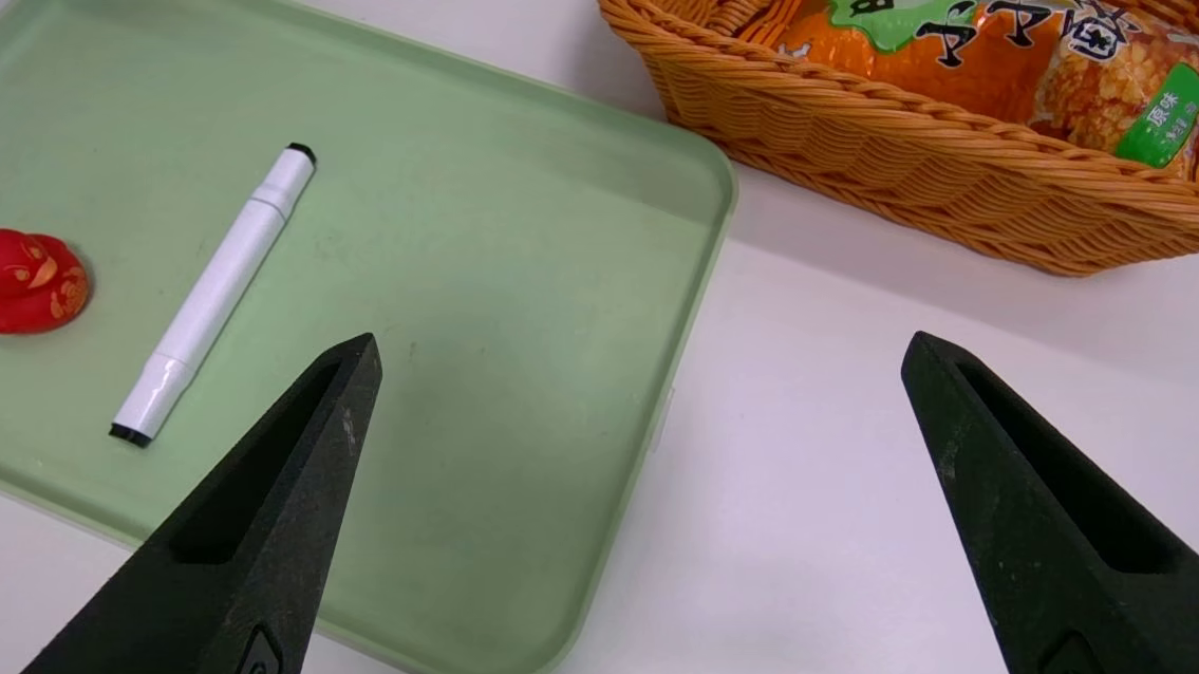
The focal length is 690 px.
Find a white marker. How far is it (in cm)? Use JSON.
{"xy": [216, 294], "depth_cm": 28.5}
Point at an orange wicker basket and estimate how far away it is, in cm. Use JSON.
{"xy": [1065, 209], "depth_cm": 27.1}
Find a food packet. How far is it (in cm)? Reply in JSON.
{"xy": [1074, 67], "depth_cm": 26.9}
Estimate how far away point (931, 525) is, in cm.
27.7
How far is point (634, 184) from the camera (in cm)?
33.5
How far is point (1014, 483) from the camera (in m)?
0.085
